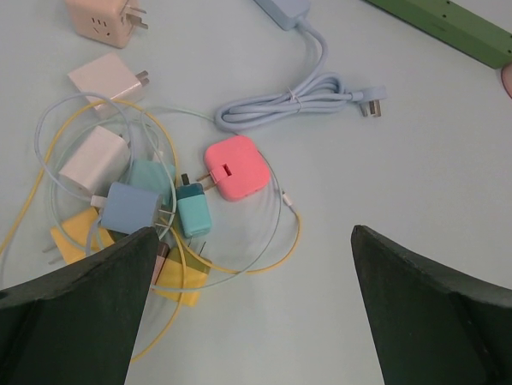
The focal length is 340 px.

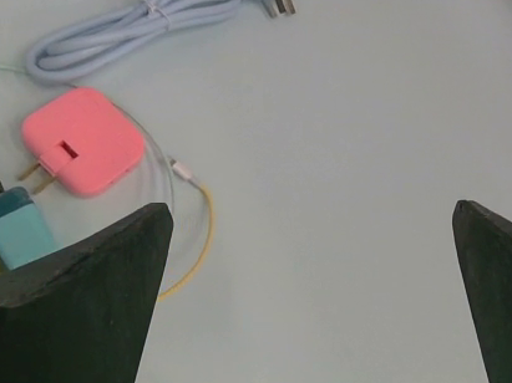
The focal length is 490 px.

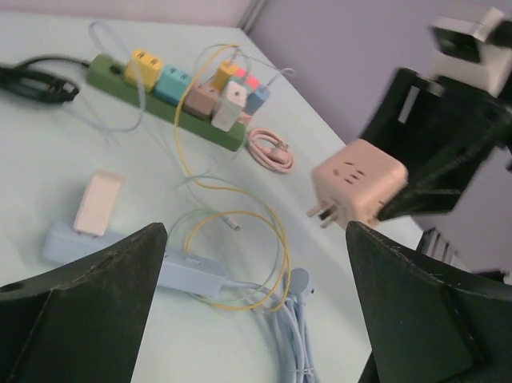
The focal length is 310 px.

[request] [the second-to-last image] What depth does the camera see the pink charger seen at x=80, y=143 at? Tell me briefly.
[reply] Somewhere near 319 millimeters.
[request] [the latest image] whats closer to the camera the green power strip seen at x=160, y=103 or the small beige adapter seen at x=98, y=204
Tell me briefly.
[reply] The small beige adapter is the nearer one.
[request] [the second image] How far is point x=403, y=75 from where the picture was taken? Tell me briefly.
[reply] Approximately 426 millimeters.
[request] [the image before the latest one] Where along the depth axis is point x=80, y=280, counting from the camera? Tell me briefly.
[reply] Roughly 101 millimeters from the viewpoint.
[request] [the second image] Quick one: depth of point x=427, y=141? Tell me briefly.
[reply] That's 412 millimeters.
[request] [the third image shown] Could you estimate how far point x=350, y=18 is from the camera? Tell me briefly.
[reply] Close to 710 millimeters.
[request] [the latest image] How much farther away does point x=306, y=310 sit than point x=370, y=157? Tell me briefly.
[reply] Approximately 157 millimeters.
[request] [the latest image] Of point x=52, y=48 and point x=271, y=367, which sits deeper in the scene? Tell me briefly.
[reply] Point x=52, y=48 is the more distant one.
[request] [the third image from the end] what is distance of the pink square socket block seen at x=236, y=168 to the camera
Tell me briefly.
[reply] I'd say 350 millimeters.
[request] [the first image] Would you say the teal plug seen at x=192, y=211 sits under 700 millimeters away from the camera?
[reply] yep
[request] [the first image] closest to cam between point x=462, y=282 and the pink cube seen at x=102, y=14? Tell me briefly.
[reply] Should be point x=462, y=282.
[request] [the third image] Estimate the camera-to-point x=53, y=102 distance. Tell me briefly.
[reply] Roughly 380 millimeters.
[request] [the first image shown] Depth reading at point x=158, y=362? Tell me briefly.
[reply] It's 288 millimeters away.
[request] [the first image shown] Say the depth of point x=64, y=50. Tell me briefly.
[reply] Somewhere near 371 millimeters.
